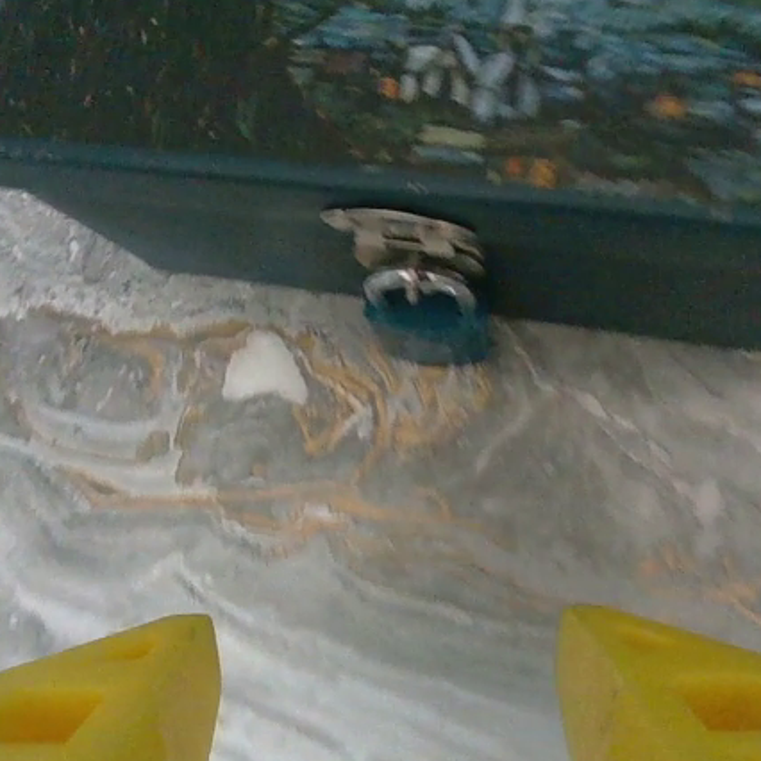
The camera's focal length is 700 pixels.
Operator: What's the distance to the starry night painting from the camera position?
Robot: approximately 8.6 centimeters
Operator: What's the horizontal offset of the starry night painting from the tool tip in this view?
Robot: right by 4.1 centimeters
Operator: What vertical offset, in the gripper frame, lies between the starry night painting and the gripper's approach axis?
Robot: up by 6.9 centimeters
